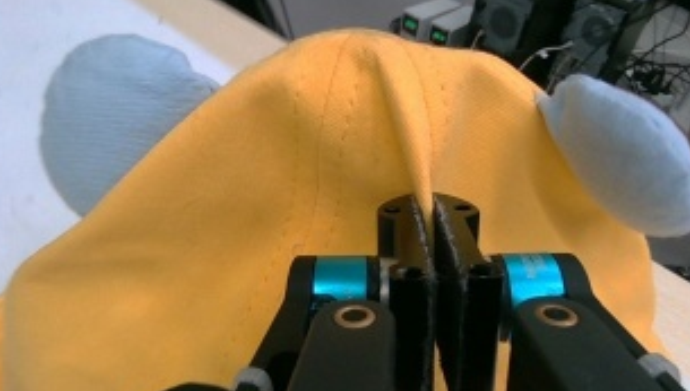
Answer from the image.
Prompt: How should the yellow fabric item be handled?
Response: Move it slowly and gently so the stitching isn't strained.

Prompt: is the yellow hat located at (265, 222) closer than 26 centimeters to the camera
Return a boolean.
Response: True

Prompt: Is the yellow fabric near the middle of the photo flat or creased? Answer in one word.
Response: Creased

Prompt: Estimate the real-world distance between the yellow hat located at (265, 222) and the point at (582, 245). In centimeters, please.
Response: 10.0 centimeters.

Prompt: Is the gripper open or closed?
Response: Closed on the fabric

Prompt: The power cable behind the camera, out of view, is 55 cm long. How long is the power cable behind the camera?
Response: 55 cm

